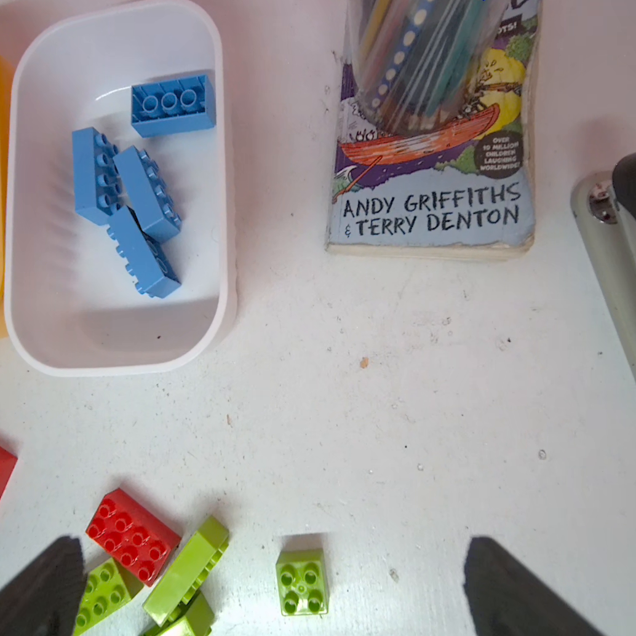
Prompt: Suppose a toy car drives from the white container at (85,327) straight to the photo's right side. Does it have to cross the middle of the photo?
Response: yes

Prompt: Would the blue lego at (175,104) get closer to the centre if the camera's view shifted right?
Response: no

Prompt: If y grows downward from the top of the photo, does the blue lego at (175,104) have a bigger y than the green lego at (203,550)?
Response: no

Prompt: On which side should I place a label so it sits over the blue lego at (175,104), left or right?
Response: left

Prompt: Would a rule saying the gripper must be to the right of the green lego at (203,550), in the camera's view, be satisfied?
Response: yes

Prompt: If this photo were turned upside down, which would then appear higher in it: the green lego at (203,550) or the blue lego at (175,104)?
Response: the green lego

